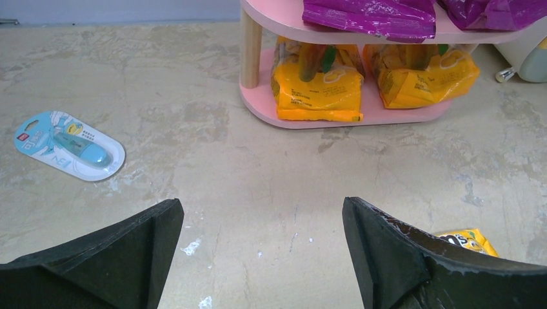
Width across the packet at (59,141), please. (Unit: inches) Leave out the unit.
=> 3.2
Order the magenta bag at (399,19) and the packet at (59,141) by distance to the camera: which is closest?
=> magenta bag
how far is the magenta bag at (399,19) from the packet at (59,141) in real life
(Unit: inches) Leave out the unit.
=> 17.9
